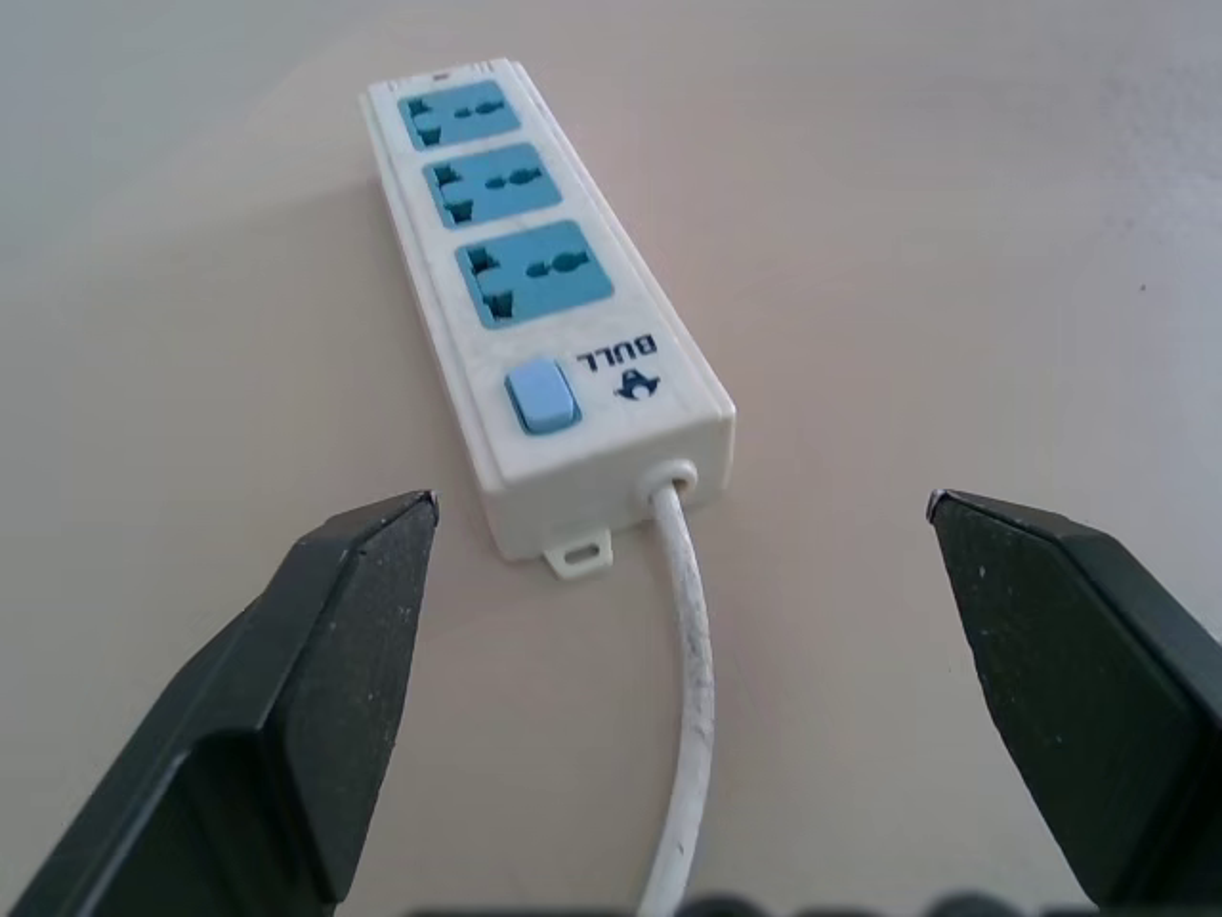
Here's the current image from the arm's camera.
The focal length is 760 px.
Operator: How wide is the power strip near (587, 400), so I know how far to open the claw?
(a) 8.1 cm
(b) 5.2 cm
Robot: b
